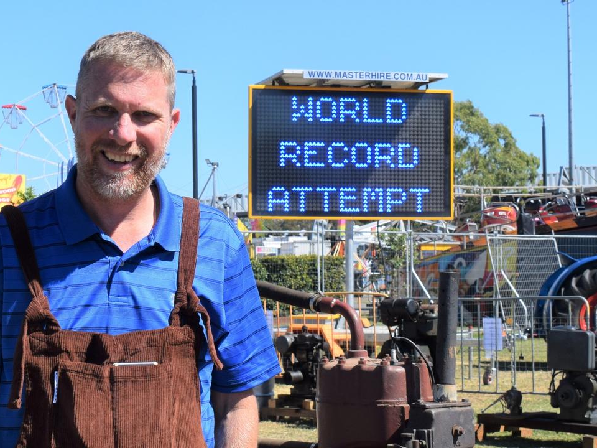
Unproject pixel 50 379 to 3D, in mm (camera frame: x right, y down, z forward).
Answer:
(-493, 309, 1890)

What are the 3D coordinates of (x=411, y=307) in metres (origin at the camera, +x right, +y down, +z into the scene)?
(0.79, 0.58, 6.69)

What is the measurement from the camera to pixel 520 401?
8.12 metres

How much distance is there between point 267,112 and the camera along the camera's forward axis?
10.8 m

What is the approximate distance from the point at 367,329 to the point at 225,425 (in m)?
10.1

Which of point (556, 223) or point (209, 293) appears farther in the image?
point (556, 223)

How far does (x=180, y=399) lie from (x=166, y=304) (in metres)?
0.20

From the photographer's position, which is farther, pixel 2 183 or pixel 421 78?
pixel 2 183

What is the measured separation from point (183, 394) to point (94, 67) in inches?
28.0

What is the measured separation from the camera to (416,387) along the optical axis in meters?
5.00

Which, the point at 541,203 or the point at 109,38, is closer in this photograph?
the point at 109,38

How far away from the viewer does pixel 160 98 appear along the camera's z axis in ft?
6.71

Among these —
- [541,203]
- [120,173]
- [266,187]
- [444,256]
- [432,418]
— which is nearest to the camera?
[120,173]

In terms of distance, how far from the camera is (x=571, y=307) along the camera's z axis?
13238mm

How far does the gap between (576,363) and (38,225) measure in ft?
21.2

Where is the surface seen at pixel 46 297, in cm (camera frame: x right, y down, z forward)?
(-51, 15, 193)

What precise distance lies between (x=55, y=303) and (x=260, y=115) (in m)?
8.92

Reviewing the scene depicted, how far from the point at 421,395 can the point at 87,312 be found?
330 cm

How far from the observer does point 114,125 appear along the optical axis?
1995 millimetres

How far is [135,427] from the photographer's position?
189 cm

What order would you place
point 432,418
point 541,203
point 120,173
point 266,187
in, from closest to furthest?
point 120,173, point 432,418, point 266,187, point 541,203

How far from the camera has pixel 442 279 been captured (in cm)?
499

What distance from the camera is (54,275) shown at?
1981 millimetres
